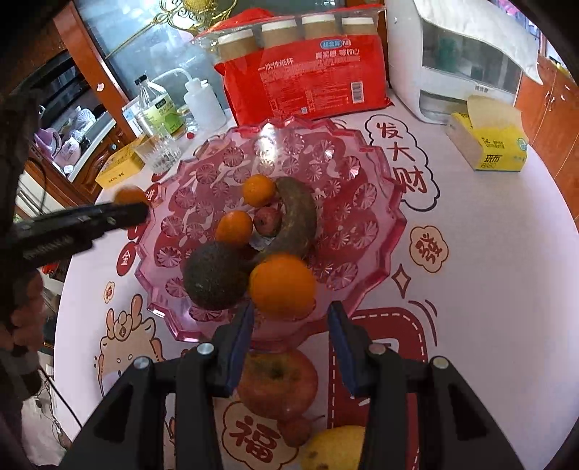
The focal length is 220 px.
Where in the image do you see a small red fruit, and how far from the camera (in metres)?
(267, 221), 0.229 metres

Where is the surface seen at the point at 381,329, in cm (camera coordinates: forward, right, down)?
(18.5, 8.5, 7.5)

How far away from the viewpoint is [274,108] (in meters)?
0.31

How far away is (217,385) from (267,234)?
18.1cm

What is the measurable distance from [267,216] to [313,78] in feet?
0.81

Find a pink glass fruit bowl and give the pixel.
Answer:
[362,174]

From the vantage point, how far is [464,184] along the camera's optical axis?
23.0 centimetres

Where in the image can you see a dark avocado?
(214, 277)

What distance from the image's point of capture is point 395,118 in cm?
31.6

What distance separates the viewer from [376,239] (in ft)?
0.54

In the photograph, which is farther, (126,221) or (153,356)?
(153,356)

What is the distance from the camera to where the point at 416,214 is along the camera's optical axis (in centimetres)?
22.8

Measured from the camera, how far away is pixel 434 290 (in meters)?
0.19

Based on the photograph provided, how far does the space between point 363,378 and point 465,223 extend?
251 mm

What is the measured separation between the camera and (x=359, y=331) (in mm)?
85

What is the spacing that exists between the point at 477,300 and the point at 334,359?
0.541 ft

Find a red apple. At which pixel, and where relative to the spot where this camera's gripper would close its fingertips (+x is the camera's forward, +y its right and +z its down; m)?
(277, 383), offset (0.006, -0.010, 0.058)

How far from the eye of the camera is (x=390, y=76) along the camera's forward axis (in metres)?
0.31

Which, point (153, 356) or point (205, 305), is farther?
point (153, 356)

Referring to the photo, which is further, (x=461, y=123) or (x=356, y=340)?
(x=461, y=123)

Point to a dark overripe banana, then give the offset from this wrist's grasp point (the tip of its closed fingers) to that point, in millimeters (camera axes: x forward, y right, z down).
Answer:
(297, 213), offset (90, 6, -72)

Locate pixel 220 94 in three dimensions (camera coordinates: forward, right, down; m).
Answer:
(0.412, -0.166, -0.367)

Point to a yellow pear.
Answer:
(333, 448)
